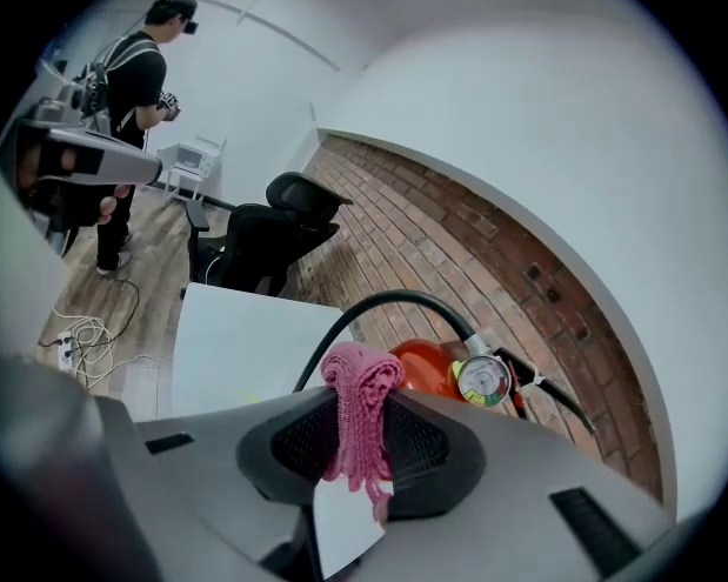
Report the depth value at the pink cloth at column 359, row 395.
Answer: 3.5 inches
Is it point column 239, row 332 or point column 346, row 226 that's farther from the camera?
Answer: Point column 346, row 226
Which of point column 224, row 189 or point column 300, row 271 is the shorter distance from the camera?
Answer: Point column 300, row 271
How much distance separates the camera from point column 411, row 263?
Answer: 24.9 inches
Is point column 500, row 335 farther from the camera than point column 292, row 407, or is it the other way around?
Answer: Point column 500, row 335
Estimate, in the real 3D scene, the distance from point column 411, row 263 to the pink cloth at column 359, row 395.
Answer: 23.3 inches
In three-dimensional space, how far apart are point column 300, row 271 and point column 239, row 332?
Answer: 33.4 inches
